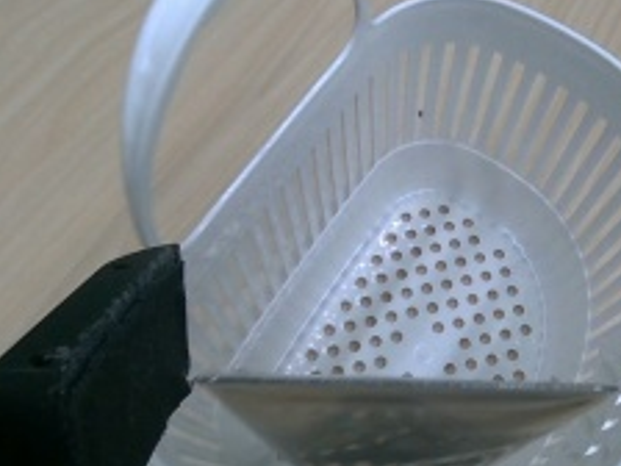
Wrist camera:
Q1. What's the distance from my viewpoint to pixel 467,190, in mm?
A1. 254

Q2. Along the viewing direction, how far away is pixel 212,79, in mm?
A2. 305

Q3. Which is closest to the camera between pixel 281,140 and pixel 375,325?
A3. pixel 281,140

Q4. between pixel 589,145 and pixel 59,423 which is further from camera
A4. pixel 589,145

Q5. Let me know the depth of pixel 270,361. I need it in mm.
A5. 227

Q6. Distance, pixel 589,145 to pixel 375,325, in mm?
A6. 104

